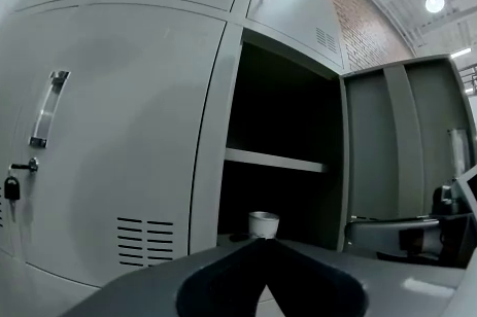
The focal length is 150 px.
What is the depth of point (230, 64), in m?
0.20
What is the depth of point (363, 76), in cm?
28.6
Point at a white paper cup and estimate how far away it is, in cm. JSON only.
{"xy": [264, 222], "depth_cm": 30.8}
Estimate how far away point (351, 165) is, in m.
0.29
